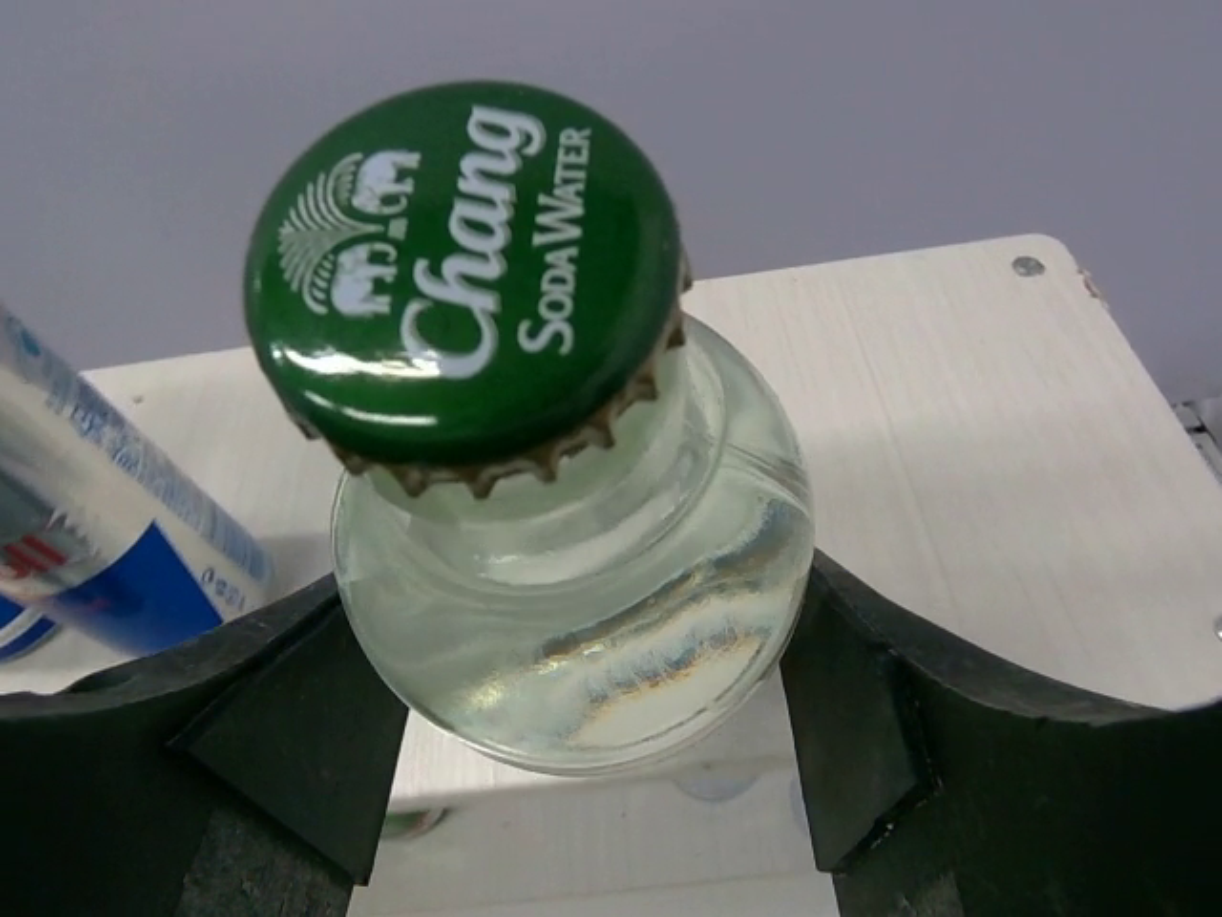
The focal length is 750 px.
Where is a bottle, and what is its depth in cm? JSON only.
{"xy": [575, 533], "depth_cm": 8.4}
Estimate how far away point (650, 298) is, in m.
0.065
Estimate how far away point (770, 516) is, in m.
0.104
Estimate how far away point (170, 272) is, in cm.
48.1
